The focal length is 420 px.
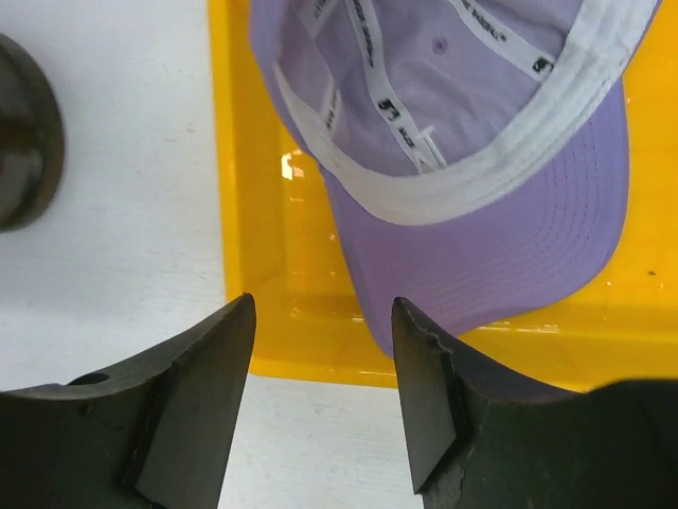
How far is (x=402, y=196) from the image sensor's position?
23.5 cm

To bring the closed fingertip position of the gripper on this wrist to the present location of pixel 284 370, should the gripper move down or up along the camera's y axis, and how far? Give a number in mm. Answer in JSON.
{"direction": "down", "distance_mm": 43}

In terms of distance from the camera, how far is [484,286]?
0.244m

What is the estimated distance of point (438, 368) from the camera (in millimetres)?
87

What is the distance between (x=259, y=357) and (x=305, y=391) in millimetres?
83

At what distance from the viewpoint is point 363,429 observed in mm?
295

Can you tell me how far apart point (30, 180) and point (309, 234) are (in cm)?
20.8

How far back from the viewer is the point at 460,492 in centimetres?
7.6

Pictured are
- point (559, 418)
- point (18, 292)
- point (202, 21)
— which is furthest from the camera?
point (18, 292)

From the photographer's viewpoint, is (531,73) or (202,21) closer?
(531,73)

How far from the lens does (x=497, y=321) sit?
258mm

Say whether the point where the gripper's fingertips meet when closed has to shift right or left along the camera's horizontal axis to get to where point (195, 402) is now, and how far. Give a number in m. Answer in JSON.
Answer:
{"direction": "left", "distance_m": 0.025}

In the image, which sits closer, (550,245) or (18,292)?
(550,245)

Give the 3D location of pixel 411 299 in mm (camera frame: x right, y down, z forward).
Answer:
(43, 23, 245)

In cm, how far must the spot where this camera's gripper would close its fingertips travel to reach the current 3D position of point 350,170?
9.4

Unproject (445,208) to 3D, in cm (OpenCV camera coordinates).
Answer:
(6.1, -3.0, 23.8)

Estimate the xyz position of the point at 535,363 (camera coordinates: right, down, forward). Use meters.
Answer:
(0.105, 0.055, 0.220)

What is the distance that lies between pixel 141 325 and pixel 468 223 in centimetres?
25.3

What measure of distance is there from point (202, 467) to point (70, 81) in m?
0.309

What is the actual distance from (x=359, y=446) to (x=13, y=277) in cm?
31.2

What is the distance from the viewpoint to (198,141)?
28.1 cm

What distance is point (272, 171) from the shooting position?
257 mm

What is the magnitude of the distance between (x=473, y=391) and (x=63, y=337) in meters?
0.373

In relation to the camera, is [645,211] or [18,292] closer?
[645,211]

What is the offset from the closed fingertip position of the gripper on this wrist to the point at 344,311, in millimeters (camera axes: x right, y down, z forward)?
(10, 17, 130)

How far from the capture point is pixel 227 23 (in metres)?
0.205

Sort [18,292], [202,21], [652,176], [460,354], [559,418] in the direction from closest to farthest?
[559,418] < [460,354] < [652,176] < [202,21] < [18,292]
